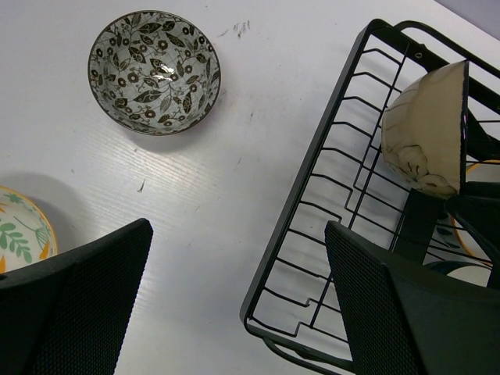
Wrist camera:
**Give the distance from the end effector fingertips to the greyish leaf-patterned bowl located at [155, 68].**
0.244 m

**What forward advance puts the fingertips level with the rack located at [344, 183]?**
0.162 m

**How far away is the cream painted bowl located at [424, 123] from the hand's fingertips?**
0.162 m

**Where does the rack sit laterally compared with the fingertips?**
right by 0.121 m

